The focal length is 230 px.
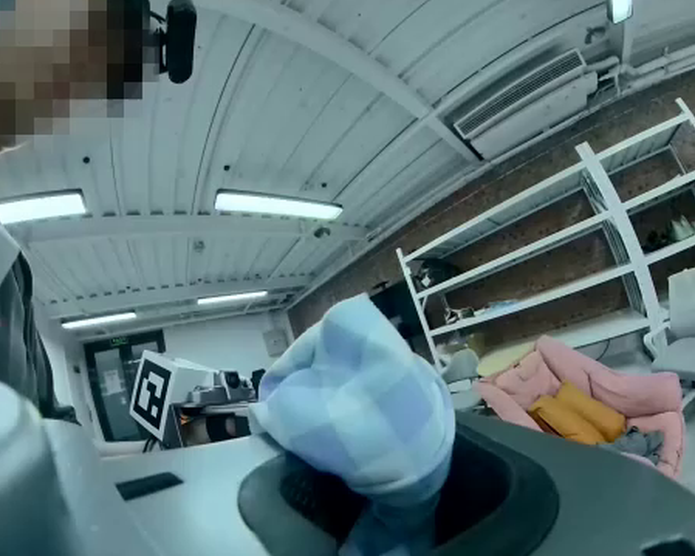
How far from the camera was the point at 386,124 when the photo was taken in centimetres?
192.3

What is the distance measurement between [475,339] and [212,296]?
4256mm

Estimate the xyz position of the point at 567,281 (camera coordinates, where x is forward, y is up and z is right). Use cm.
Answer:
(165.7, 1.1, 212.2)

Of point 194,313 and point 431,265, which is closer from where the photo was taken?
point 431,265

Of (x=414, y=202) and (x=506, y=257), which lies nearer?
(x=506, y=257)

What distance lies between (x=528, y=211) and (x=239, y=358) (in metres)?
6.36

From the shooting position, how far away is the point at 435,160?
2495mm

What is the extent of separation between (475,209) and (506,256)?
1.03m

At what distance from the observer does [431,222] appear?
9.608 feet

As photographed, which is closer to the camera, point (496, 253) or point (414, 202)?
point (496, 253)

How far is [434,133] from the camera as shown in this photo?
2.09 m

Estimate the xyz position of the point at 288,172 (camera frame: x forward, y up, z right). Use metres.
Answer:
(2.284, 1.036, -0.606)

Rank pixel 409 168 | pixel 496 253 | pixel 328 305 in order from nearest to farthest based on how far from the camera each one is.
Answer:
pixel 496 253 → pixel 409 168 → pixel 328 305

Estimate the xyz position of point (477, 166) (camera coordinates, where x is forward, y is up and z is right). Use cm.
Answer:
(225.0, 130.2, 139.9)

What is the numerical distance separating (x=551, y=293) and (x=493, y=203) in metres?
1.33

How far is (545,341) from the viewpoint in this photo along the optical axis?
90.7 centimetres

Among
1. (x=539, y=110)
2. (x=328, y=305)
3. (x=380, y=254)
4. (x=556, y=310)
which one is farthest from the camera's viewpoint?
(x=328, y=305)

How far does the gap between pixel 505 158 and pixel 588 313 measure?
6.072 feet

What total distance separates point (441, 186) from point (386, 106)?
1.26 m

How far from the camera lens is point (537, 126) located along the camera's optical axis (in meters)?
1.61

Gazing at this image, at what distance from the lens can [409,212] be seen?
3.06 metres

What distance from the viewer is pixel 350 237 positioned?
11.874 ft

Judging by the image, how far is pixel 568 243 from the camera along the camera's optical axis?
5.374 feet
